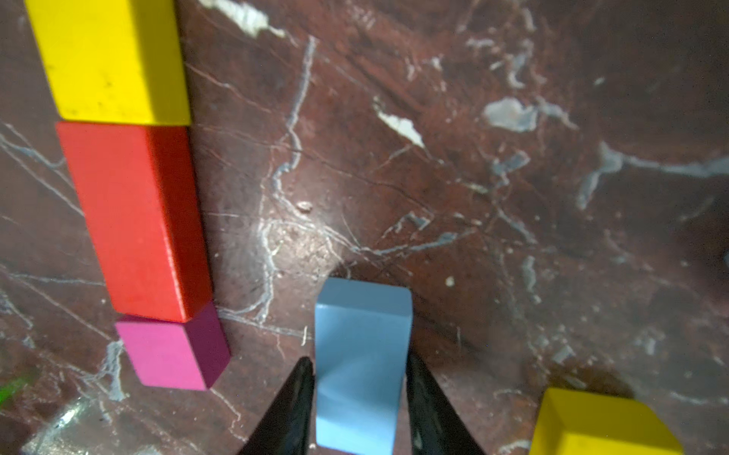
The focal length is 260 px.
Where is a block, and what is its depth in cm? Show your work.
Position in the image: (363, 313)
Edge pixels: (315, 361), (403, 374)
Size in the image = sqrt((403 - 315)**2 + (374 - 361)**2) = 89 px
Real size ~ 2.8 cm
Distance = focal length * real size / size in the image = 260 * 2.8 / 89 = 8.2 cm
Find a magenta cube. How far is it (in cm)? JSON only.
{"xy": [178, 354], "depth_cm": 9.3}
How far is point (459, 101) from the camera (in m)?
0.067
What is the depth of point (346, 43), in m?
0.067
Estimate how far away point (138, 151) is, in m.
0.070
